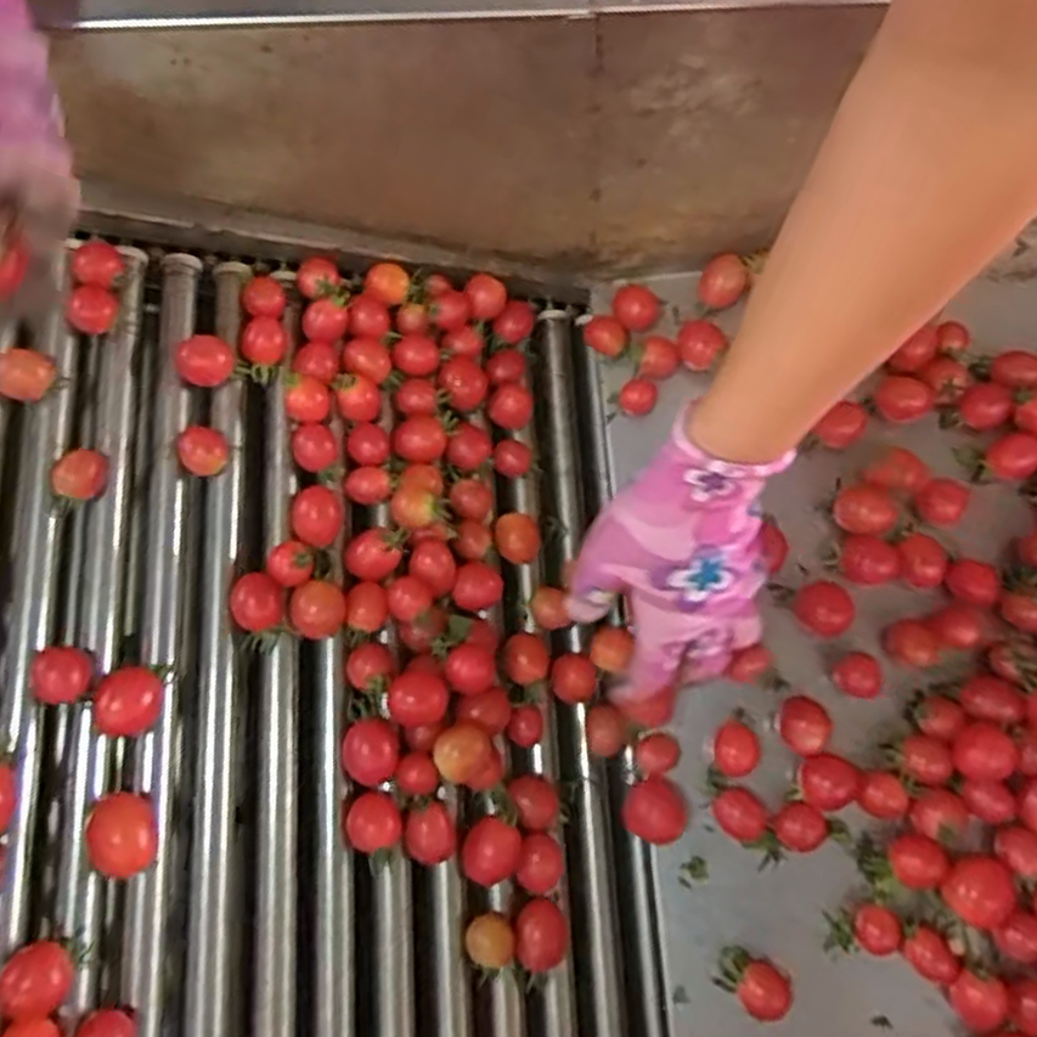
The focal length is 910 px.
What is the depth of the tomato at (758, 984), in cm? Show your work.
Edges: (719, 953), (789, 1011)
True size ≈ 4.8 cm
Size in the image = √((789 − 719)² + (1011 − 953)²) = 91 px
Depth = focal length × true size / size in the image = 910 × 4.8 / 91 = 48.0 cm
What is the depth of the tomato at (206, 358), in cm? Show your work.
Edges: (174, 360), (237, 360)
True size ≈ 3.6 cm
Size in the image = 237 − 174 = 63 px
Depth = focal length × true size / size in the image = 910 × 3.6 / 63 = 52.0 cm
